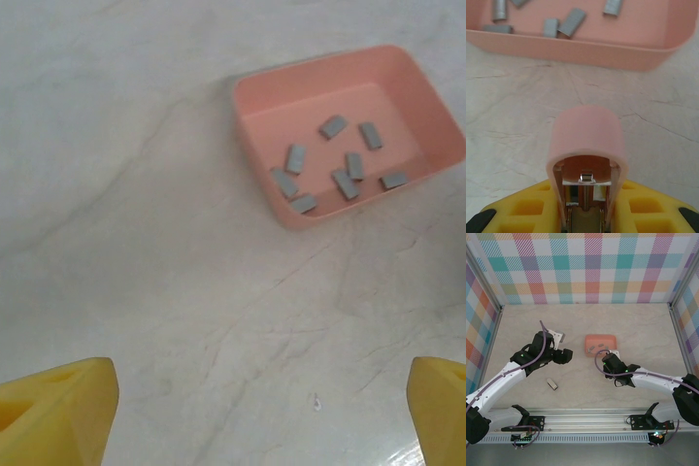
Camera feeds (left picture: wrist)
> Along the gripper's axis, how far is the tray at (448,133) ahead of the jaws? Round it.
11 in
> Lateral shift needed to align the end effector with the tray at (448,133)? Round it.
7 in to the right
